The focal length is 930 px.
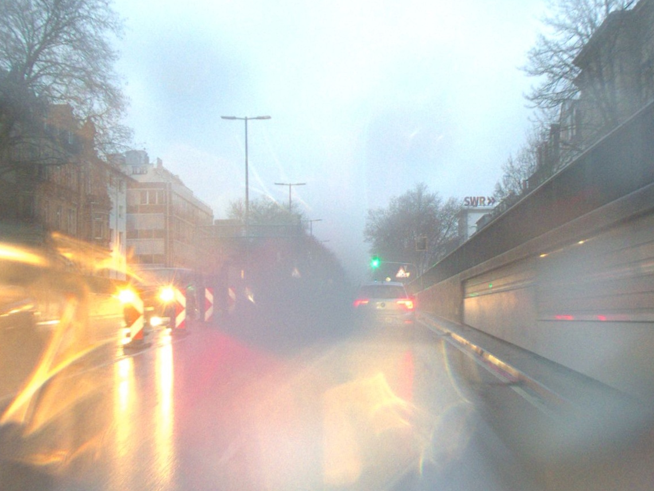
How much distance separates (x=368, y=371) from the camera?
22.6 metres

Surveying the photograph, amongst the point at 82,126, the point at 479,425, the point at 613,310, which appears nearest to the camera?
the point at 479,425

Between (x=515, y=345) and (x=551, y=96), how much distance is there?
24.3 meters

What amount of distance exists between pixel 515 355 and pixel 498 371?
5.99 feet

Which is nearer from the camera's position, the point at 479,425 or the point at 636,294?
the point at 479,425

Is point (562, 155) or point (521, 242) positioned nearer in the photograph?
point (521, 242)

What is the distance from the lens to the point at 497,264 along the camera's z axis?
20.1m

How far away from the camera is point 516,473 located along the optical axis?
722 cm

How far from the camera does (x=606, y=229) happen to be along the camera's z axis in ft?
37.9

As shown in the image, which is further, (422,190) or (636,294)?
(422,190)

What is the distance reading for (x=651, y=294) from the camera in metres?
9.73

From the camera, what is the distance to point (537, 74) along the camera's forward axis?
4062 centimetres

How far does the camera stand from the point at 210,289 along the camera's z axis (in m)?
29.3

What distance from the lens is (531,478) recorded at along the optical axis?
711 centimetres

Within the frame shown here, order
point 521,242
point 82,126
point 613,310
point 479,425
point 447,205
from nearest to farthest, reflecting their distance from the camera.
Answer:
point 479,425 → point 613,310 → point 82,126 → point 521,242 → point 447,205

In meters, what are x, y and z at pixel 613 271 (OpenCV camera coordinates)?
(3.53, 0.30, 11.21)

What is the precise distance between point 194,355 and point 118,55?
10.8m

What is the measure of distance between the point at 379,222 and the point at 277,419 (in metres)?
44.7

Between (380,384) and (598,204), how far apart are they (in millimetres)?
10674

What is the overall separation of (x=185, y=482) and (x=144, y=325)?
587 cm

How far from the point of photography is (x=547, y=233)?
16.7 m

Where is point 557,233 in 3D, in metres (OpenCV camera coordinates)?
(3.48, -0.18, 13.80)

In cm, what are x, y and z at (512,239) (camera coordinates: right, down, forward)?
(417, -13, 2057)
